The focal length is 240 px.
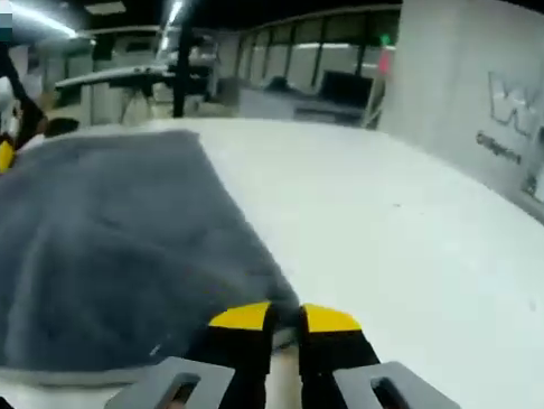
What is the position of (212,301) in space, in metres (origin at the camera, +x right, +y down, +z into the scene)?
(-0.032, 0.052, 0.115)

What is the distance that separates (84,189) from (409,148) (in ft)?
2.911

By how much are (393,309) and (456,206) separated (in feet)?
1.065

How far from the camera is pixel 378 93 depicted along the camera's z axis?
7.310 ft

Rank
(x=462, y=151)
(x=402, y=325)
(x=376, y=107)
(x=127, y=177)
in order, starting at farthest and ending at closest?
(x=376, y=107), (x=462, y=151), (x=127, y=177), (x=402, y=325)

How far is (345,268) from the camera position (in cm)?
17.1

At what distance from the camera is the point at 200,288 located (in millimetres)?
121

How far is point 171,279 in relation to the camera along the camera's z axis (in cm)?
12.2

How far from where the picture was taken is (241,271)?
13.5cm

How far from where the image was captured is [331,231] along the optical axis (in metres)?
0.213

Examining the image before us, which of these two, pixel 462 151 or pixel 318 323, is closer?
pixel 318 323

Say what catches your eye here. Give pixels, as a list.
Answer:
- towel (72,242)

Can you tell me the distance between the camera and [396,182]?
1.232 feet

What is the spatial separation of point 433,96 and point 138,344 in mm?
2665

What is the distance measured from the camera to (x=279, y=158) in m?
0.366

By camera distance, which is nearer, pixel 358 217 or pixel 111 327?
pixel 111 327

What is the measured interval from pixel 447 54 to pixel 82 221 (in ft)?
9.107

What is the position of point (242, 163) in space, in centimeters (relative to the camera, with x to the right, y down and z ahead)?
(-4.1, -5.7, 32.5)
